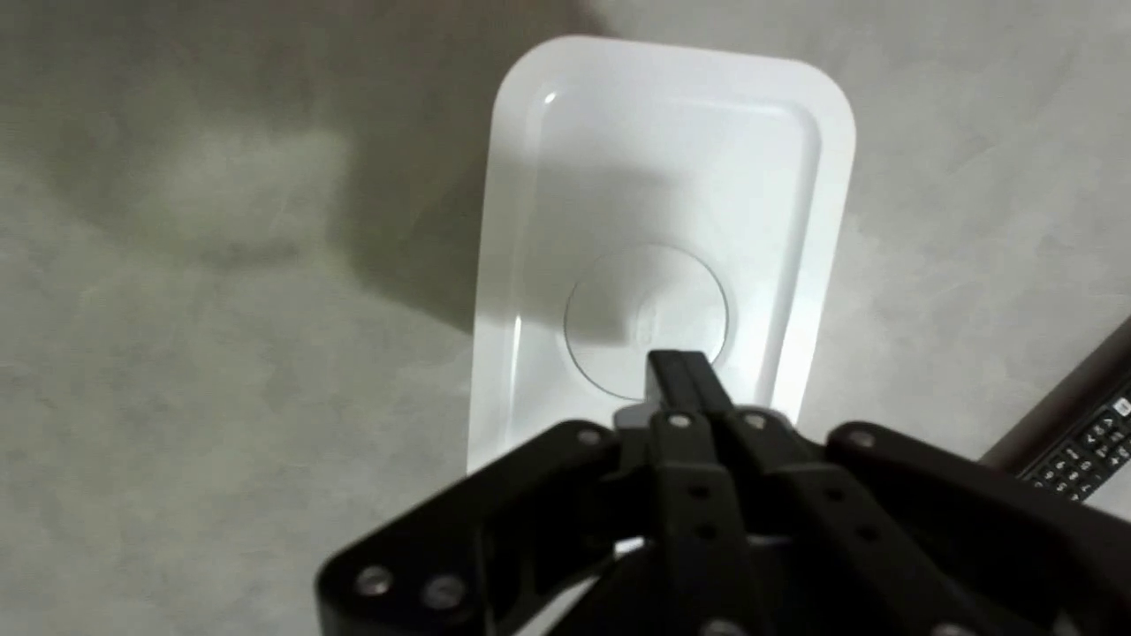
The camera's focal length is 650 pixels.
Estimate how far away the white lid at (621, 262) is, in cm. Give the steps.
Physical size: about 10.6 cm
Edges: (480, 250), (828, 282)
Size in pixels = sqrt((828 - 480)^2 + (282 - 250)^2) = 349 px
Distance = focal length * physical size / size in pixels = 650 * 10.6 / 349 = 19.7 cm
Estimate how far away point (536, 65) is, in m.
0.171
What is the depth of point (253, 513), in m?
0.398
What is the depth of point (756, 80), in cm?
17.6
